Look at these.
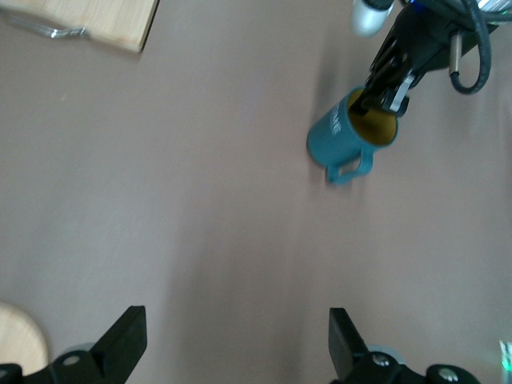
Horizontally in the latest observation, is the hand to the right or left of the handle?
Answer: left
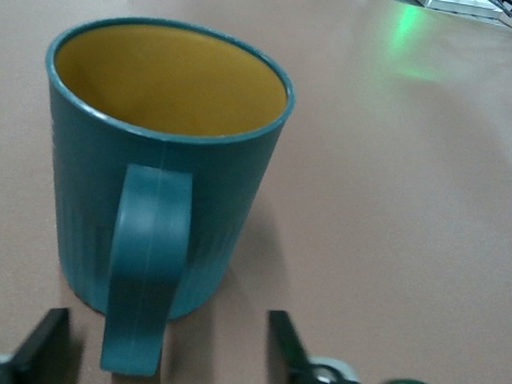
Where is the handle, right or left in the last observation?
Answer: left
